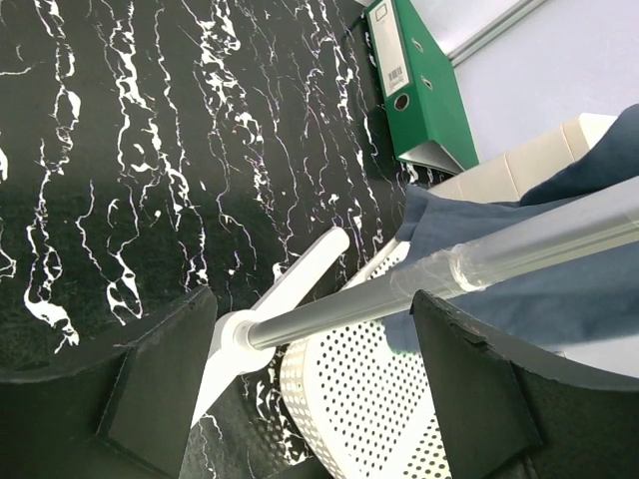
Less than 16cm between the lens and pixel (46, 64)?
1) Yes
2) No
2)
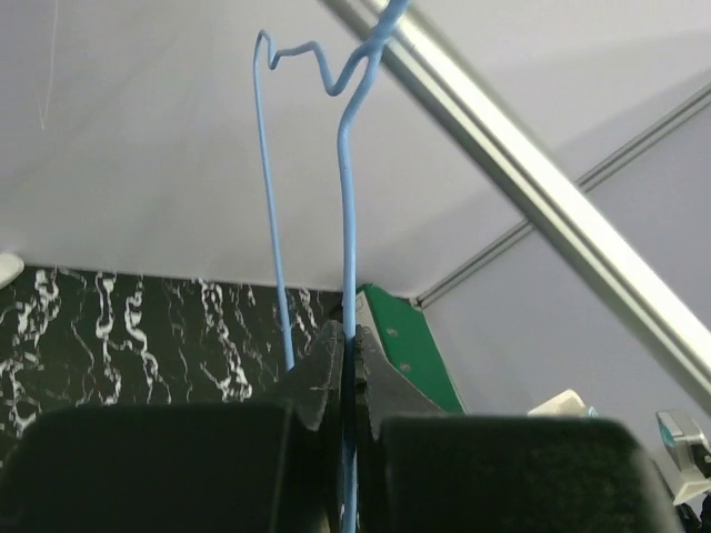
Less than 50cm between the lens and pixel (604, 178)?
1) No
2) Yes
1)
